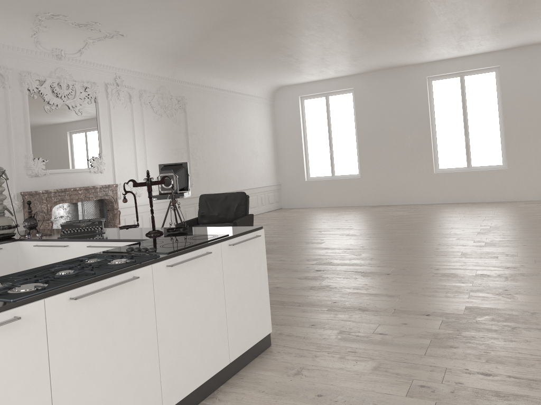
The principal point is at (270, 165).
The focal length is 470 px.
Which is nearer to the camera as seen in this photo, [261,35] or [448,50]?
[261,35]

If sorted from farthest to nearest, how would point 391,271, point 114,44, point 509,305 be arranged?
point 114,44
point 391,271
point 509,305

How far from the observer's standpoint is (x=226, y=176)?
39.8 feet

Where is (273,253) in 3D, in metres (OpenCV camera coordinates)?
(0.04, 1.35, 7.11)

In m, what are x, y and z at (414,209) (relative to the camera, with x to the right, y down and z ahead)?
(3.58, 1.10, 11.57)

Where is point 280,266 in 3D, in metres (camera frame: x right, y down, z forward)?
(0.14, 1.34, 6.17)

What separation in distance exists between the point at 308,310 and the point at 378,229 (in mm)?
4821

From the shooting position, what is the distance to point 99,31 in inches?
306

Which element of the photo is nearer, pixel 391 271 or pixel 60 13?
pixel 391 271

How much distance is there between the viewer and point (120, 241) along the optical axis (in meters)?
3.35

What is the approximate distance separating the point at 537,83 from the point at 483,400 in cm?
1098

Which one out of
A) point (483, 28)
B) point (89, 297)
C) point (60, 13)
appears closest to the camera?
point (89, 297)

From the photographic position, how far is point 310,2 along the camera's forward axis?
7233 mm

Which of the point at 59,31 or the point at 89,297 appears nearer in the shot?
the point at 89,297

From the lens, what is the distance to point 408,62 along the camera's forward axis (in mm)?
12377

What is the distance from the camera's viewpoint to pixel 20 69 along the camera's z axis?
23.7 ft

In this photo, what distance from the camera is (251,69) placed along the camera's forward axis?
38.6 feet

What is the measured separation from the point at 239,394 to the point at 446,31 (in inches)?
346

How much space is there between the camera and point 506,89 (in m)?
11.8

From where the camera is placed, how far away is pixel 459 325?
3564 millimetres

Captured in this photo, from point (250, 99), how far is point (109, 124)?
5.50 meters

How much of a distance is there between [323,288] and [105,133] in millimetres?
5507

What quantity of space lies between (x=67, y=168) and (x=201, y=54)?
12.0ft
